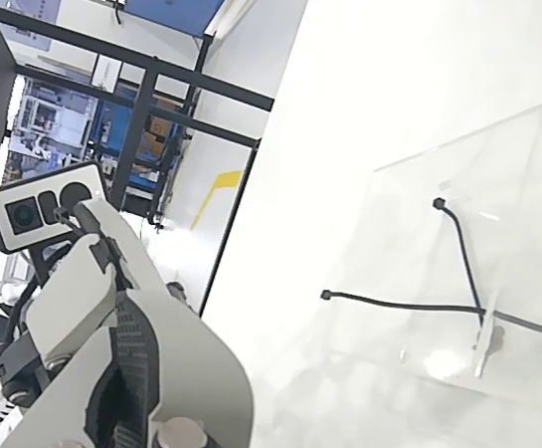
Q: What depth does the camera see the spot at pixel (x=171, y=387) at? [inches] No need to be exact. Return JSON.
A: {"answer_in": 3}
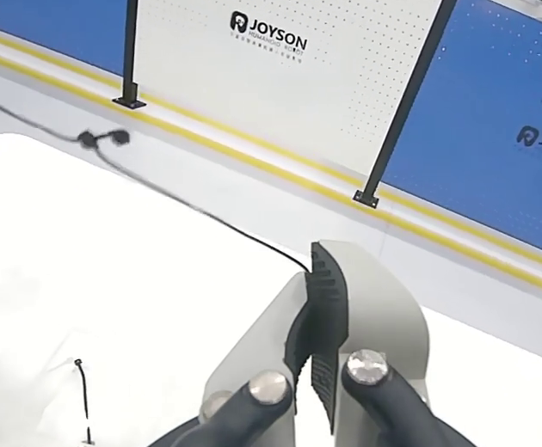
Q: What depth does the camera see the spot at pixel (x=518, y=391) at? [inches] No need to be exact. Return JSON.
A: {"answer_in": 18}
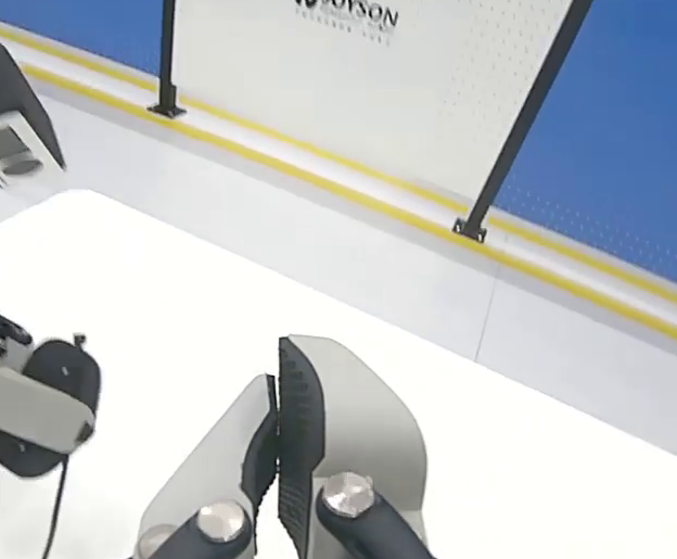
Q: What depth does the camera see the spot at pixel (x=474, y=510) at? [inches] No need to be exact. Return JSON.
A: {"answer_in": 17}
